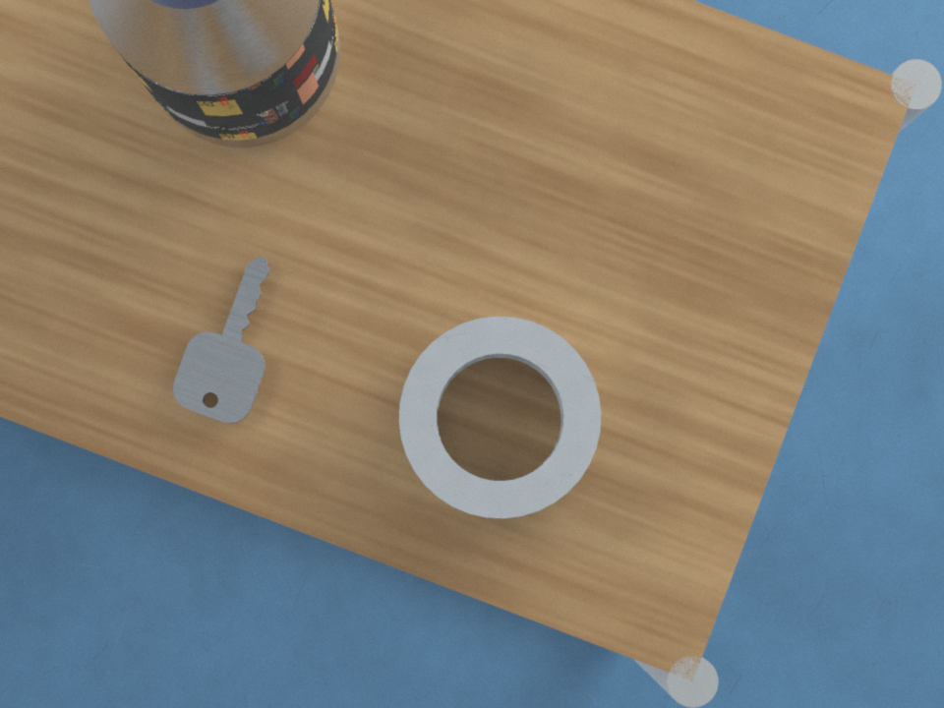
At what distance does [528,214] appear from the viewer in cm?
67.0

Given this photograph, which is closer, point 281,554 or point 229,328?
point 229,328

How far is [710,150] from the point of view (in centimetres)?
67.1

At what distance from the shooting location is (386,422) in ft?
2.189

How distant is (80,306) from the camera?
0.669m

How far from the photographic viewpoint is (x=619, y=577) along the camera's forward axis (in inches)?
26.19

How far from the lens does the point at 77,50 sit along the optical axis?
0.673 m

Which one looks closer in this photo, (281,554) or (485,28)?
(485,28)

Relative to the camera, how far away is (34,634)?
3.251 feet

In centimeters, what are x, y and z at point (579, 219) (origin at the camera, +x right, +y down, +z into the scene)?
(2.8, -3.5, 67.0)

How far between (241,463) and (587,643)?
0.350 m

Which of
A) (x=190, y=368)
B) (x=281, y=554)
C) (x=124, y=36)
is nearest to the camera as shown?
(x=124, y=36)

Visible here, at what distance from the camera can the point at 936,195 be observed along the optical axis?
100.0 centimetres

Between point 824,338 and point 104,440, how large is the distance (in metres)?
0.404

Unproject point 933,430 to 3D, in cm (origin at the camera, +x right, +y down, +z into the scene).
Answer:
(17.8, 2.9, 99.5)

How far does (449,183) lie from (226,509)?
350mm

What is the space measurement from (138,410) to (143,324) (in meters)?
0.022

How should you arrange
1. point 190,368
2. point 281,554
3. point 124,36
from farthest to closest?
1. point 281,554
2. point 190,368
3. point 124,36

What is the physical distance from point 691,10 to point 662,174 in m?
0.044

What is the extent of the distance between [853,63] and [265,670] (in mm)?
414

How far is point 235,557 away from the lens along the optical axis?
0.992 meters

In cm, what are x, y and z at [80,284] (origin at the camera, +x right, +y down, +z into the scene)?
(-10.1, -1.8, 66.9)

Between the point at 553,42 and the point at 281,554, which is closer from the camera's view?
the point at 553,42
